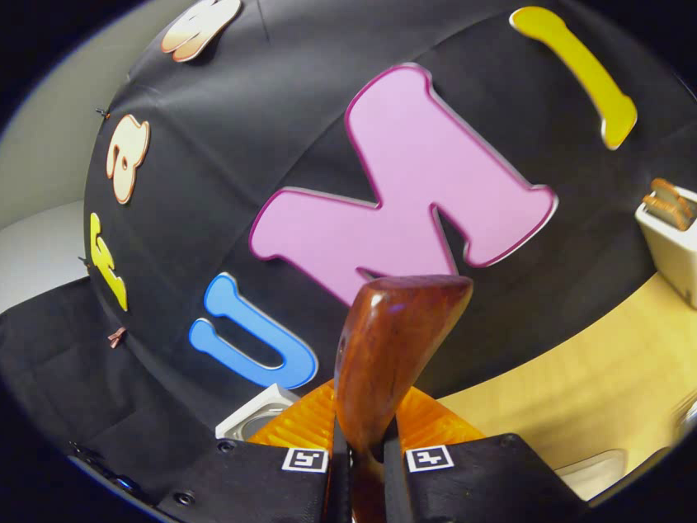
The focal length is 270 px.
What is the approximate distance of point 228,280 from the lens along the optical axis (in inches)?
16.24

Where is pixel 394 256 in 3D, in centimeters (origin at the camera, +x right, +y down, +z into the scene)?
(6.1, -0.8, 34.1)

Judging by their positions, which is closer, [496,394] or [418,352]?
[418,352]

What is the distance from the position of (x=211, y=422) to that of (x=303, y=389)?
23.90 inches

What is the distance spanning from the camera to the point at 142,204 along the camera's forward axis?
1.274ft

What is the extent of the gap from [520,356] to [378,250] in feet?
1.32

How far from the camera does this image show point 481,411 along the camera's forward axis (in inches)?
17.62

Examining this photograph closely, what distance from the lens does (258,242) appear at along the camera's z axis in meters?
0.37

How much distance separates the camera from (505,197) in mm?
276

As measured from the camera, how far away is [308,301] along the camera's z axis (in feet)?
1.33

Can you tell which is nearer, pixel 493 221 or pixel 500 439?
pixel 500 439

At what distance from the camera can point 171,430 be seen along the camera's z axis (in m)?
0.65

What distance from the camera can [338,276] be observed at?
37.2 cm

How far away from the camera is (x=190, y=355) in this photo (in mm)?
564

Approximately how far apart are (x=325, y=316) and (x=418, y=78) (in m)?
0.41

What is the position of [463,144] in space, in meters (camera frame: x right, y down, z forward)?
(0.134, -0.156, 0.259)

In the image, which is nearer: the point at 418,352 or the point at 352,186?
the point at 418,352

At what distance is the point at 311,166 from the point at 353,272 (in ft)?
0.56

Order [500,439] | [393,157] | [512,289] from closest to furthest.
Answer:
[500,439], [393,157], [512,289]

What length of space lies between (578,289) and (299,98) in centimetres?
54.9

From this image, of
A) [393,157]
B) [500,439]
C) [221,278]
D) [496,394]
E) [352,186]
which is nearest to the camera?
[500,439]

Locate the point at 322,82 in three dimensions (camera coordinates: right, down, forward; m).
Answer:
(-0.035, -0.256, 0.258)

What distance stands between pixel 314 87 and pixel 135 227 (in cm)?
46.0
